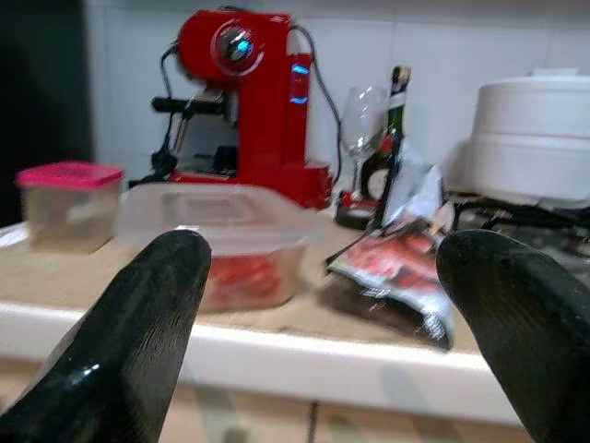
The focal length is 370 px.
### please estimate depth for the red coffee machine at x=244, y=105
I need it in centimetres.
around 54.8 cm

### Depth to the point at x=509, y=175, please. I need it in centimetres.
around 52.6 cm

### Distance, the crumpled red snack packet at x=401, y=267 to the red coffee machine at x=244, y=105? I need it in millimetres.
around 386 mm

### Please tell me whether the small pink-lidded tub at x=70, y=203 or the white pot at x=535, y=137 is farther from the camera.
the white pot

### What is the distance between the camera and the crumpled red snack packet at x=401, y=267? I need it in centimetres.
around 25.2 cm

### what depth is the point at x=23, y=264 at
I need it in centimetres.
around 28.8 cm

